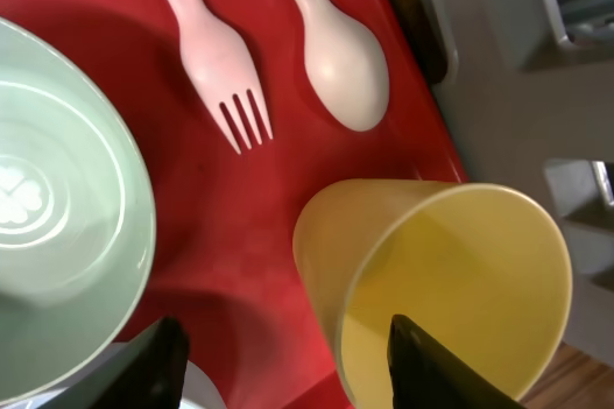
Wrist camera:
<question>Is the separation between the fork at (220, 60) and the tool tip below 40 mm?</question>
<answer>no</answer>
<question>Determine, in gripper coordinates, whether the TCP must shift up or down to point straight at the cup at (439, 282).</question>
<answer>down</answer>
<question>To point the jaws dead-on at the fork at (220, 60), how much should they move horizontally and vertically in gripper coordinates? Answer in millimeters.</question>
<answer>26 mm left, 57 mm up</answer>
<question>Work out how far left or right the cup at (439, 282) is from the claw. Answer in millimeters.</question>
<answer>61 mm right</answer>
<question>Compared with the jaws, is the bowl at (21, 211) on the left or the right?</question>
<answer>left</answer>
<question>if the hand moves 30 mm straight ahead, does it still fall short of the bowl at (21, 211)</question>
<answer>yes</answer>
